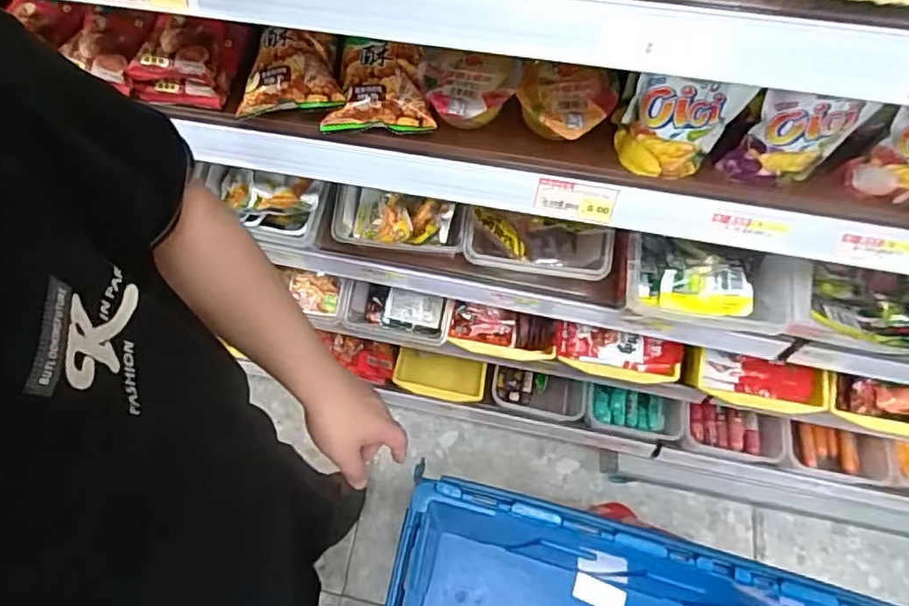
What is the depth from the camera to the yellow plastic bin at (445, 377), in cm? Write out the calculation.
Edges: (393, 370), (485, 385)
True size across the line of sight ~ 18.0 cm
Size in the image = sqrt((485 - 393)**2 + (385 - 370)**2) = 93 px
Focal length ~ 620 px
Distance from the camera = focal length * true size / size in the image = 620 * 18.0 / 93 = 120.0 cm
